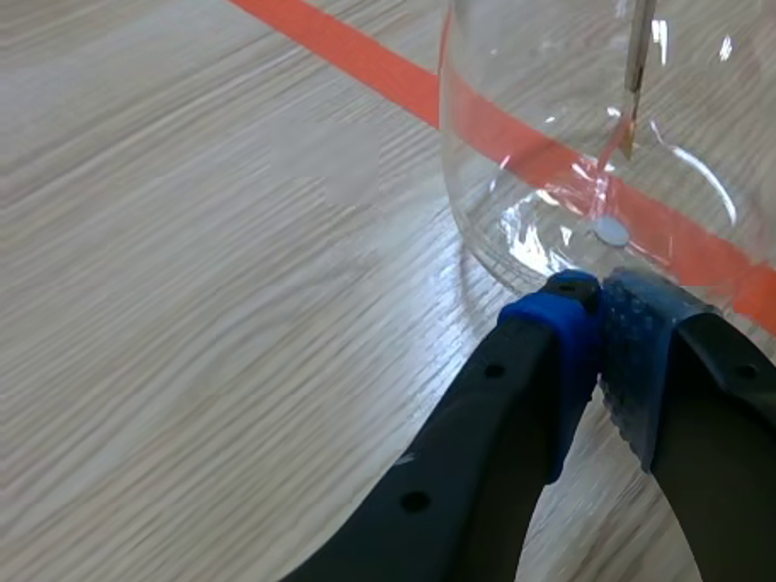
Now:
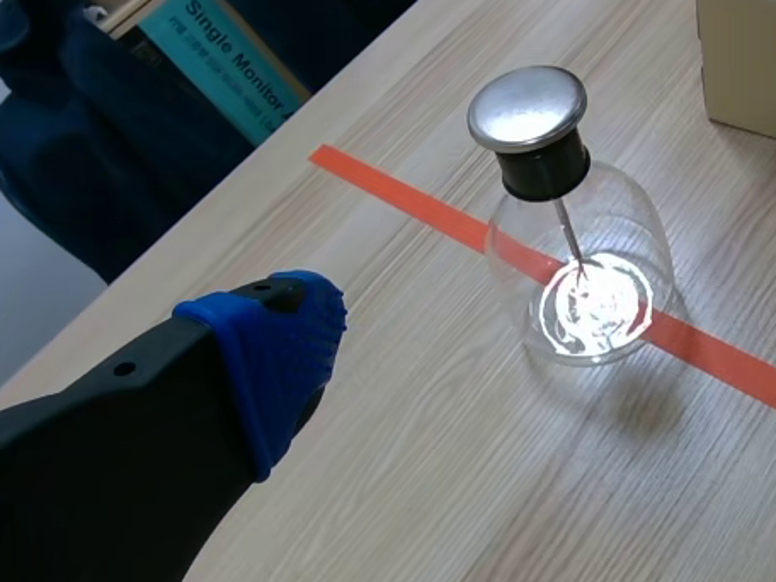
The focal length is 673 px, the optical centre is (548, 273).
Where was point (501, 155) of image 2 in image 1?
out of view
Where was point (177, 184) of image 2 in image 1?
out of view
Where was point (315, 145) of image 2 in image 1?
out of view
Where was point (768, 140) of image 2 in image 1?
out of view
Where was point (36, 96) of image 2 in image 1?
out of view
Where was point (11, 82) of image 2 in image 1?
out of view
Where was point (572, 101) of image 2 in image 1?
out of view
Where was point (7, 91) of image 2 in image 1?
out of view
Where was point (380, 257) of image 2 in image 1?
[196, 78]
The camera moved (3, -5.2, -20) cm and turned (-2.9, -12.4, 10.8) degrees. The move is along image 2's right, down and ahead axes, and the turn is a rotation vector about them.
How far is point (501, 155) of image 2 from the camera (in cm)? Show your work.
In image 1: out of view, so can't triangulate
Depth ≈ 27.4 cm
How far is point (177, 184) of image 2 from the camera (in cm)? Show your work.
In image 1: out of view, so can't triangulate
Depth ≈ 57.0 cm
